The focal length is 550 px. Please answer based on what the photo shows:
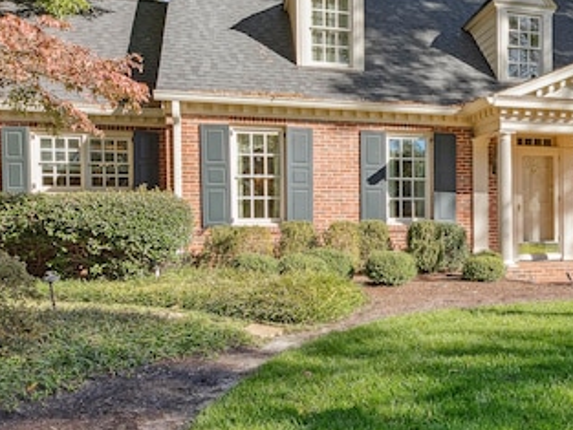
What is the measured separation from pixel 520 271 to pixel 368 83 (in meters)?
4.88

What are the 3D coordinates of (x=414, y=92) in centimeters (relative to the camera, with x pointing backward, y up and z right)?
(-1096, 257, 269)

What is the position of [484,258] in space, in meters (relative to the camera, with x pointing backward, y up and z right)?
(-9.58, -0.81, 3.60)

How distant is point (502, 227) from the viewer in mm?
10542

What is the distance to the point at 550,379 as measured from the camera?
426 cm

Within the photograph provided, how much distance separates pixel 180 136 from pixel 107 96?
1857mm

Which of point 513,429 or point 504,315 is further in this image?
point 504,315

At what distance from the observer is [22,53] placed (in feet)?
26.7

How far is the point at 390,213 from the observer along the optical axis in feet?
37.0

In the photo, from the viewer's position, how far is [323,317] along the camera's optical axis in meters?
7.07

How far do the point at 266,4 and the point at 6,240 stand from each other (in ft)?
22.7

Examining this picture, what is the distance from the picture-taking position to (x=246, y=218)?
11.0 meters

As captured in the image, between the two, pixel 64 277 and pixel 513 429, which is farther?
pixel 64 277

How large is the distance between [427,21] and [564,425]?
440 inches

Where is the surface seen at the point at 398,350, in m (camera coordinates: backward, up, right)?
(-5.36, -1.31, 1.11)

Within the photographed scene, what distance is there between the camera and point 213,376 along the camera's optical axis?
17.4 feet

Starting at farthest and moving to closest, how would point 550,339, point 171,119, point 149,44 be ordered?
point 149,44 → point 171,119 → point 550,339

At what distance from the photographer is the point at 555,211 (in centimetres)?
1159

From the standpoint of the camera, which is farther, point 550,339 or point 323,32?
point 323,32

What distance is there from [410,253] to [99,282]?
5375 millimetres

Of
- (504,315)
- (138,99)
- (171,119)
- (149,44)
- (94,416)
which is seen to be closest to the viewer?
(94,416)

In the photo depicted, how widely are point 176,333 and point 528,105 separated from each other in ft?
24.6

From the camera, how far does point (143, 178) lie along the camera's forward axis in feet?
37.8
